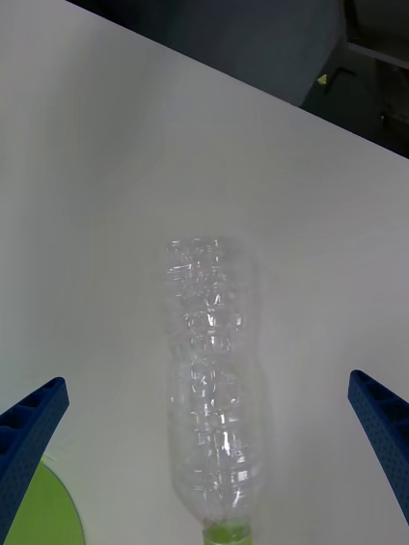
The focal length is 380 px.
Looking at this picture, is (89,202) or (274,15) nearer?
(89,202)

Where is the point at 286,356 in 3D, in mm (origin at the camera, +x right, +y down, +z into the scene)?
(55, 56, 252)

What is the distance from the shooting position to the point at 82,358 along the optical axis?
1.164 ft

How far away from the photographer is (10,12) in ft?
1.349

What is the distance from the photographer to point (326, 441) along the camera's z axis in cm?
23.8

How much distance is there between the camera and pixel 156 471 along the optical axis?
1.015 ft

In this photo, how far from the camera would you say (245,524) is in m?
0.238

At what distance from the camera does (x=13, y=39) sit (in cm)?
40.9

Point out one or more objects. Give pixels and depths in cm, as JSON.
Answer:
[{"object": "bottle", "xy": [214, 392], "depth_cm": 28.2}]

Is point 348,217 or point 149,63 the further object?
point 149,63

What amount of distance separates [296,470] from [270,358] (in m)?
0.076

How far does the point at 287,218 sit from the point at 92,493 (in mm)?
305

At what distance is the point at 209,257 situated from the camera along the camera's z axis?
0.282m

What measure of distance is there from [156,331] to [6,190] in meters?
0.251

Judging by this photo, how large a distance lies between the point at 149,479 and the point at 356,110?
2.068 ft

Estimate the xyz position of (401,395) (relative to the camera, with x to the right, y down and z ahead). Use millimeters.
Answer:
(114, 71, 214)

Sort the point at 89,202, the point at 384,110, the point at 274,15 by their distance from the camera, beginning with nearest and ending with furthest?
the point at 89,202 → the point at 384,110 → the point at 274,15

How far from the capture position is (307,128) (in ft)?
0.790
